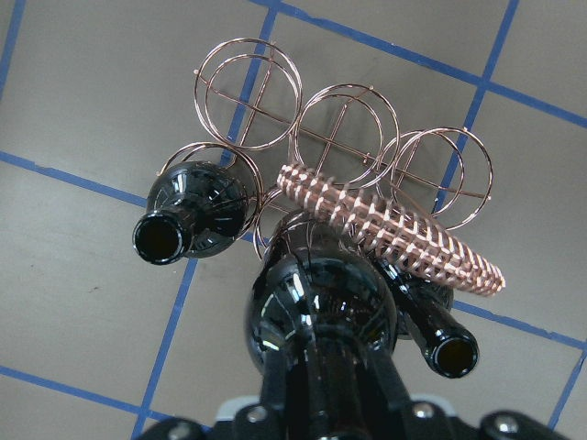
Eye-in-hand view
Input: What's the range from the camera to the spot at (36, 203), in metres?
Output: 0.454 metres
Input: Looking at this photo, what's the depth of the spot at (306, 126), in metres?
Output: 0.448 metres
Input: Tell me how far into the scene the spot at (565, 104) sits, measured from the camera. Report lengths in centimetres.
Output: 45.5 centimetres
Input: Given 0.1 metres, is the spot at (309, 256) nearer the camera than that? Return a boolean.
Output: False
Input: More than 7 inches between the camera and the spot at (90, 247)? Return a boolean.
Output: True
